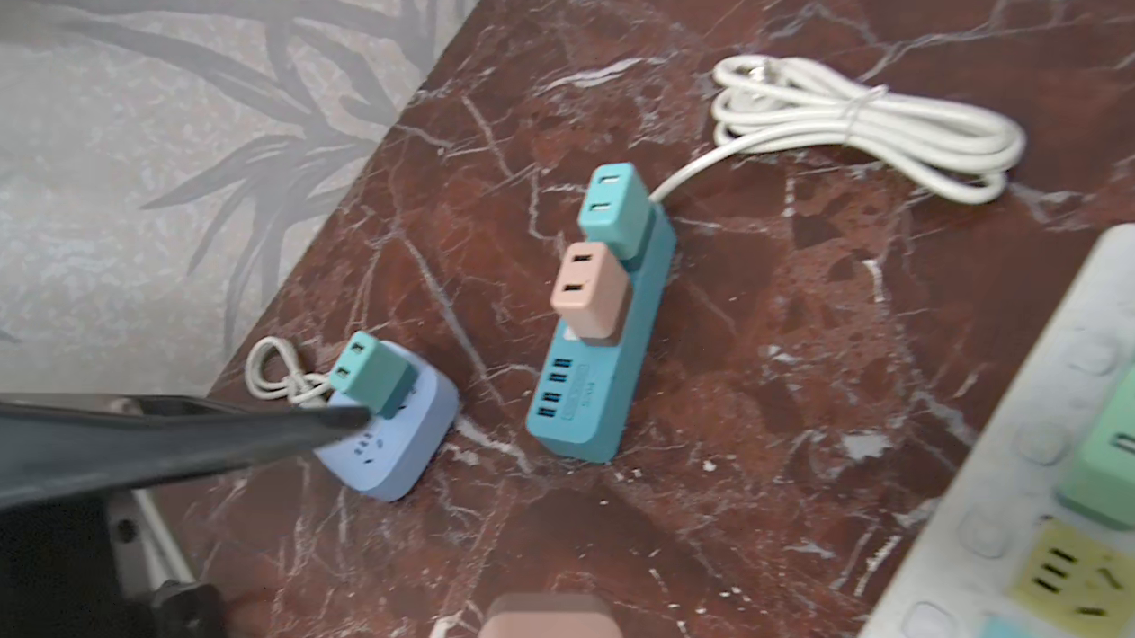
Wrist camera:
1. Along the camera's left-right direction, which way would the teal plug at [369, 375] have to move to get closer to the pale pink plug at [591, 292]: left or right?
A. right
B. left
A.
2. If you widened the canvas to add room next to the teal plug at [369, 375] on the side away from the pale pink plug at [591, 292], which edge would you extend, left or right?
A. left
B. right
A.
